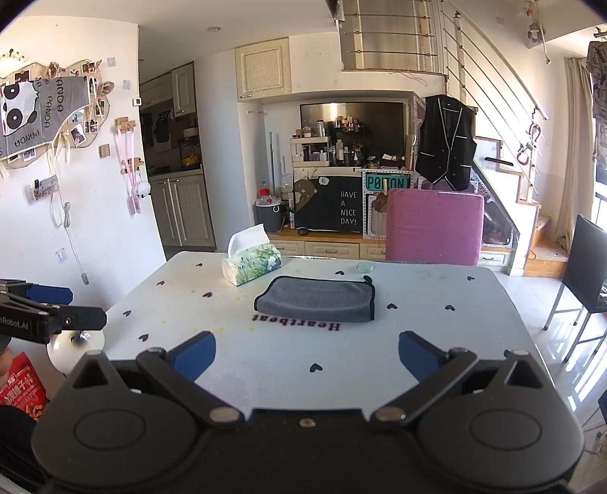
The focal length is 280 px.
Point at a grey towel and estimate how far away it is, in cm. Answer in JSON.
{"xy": [287, 297], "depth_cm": 73.9}
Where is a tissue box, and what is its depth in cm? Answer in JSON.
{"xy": [251, 263], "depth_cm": 83.0}
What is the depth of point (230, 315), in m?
0.696
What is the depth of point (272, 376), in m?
0.513
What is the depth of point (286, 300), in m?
0.730
